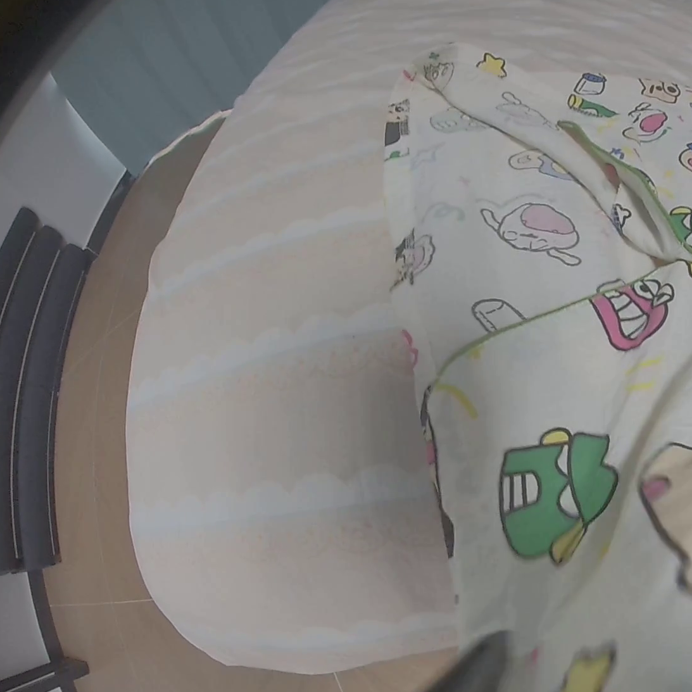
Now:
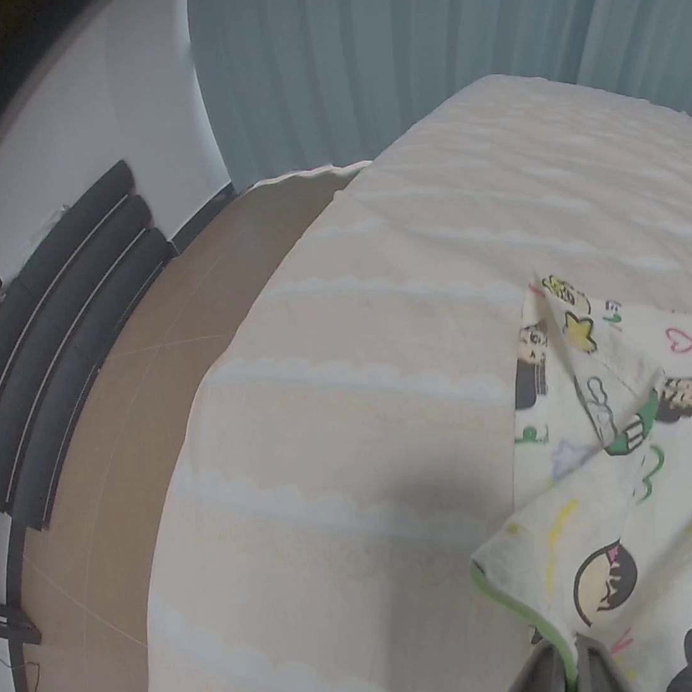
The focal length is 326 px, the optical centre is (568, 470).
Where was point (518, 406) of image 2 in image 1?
[386, 144]
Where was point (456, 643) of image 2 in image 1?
[340, 279]
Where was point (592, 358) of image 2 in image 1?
[444, 107]
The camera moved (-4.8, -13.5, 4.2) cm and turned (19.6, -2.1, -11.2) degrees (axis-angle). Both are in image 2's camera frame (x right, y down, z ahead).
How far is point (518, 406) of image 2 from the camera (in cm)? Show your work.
Same point in image 1: (386, 144)
Lens distortion: too large to triangulate
Depth: about 16.0 cm
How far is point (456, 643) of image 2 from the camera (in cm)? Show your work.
Same point in image 1: (340, 279)
Lens distortion: too large to triangulate
Depth: about 11.7 cm
